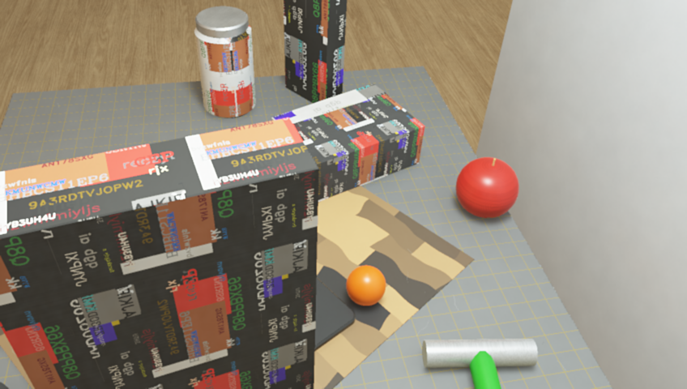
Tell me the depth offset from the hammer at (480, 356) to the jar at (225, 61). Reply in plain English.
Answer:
It's 0.253 metres deeper.
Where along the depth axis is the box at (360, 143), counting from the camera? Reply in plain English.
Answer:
Around 0.772 metres.
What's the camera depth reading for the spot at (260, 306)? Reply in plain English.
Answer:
The depth is 0.426 metres.
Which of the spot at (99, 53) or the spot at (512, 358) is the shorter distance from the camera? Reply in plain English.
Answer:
That's the spot at (512, 358).
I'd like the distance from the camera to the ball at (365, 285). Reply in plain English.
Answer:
Its depth is about 0.634 metres.
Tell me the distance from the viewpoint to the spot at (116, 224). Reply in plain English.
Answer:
Approximately 0.332 metres.
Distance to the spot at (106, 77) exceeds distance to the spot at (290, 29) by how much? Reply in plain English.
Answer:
By about 1.344 metres.
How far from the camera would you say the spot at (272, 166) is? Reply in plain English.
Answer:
Approximately 0.362 metres.
